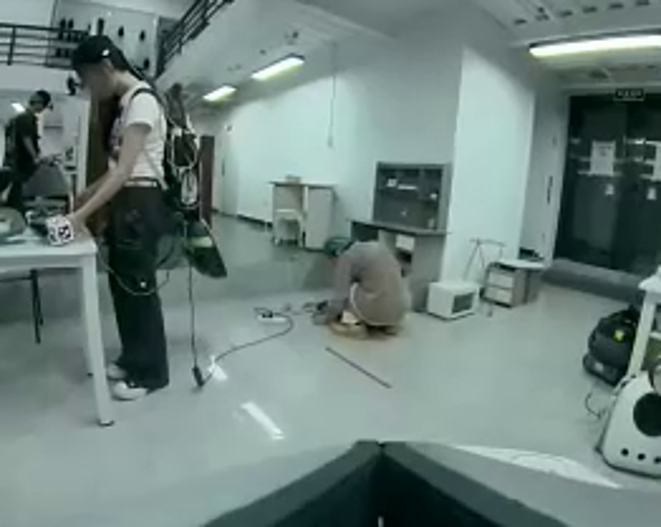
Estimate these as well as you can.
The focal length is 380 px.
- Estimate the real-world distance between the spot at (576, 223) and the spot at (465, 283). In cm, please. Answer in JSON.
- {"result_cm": 282}
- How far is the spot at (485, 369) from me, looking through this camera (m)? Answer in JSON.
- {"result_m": 2.18}
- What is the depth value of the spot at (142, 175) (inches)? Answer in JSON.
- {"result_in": 60}
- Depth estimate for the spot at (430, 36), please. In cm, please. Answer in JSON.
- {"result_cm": 325}
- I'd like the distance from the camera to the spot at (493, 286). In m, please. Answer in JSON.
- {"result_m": 3.60}
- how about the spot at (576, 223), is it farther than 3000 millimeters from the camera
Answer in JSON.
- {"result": true}
